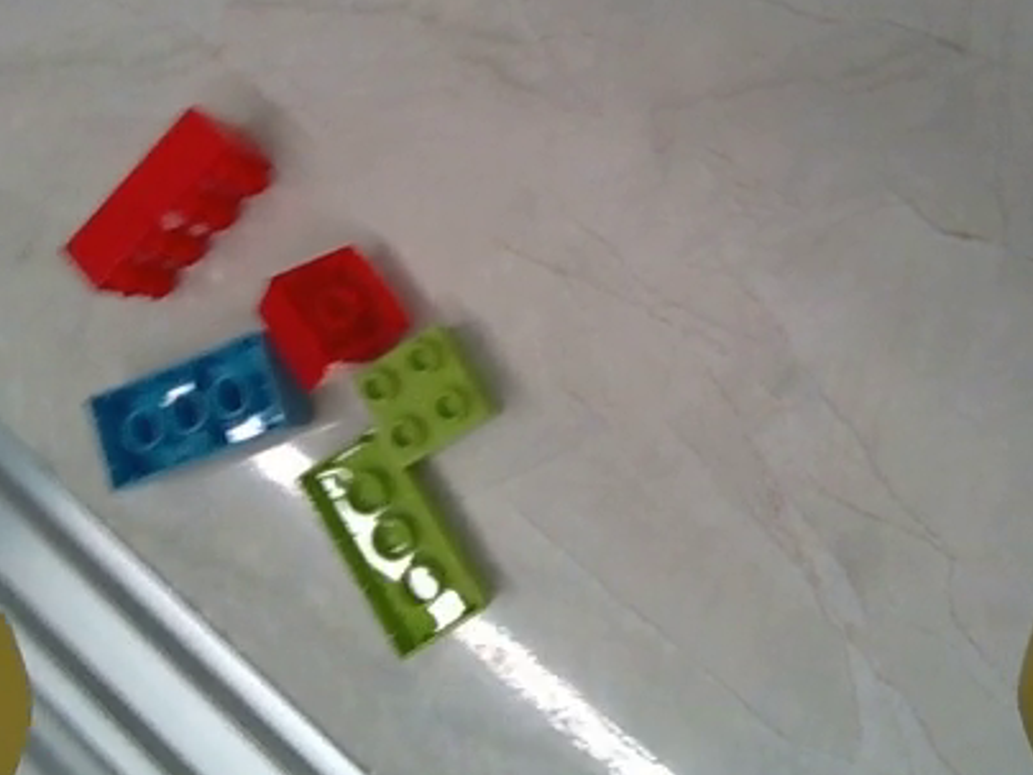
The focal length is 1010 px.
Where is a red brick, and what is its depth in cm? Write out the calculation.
Location: (170, 203)
Endpoints: (97, 289), (241, 133)
Size in the image = sqrt((241 - 97)^2 + (289 - 133)^2) = 212 px
Real size: about 6.6 cm
Distance = focal length * real size / size in the image = 1010 * 6.6 / 212 = 31.4 cm
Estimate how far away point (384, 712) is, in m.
0.310
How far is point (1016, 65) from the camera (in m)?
0.282
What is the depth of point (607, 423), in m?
0.301
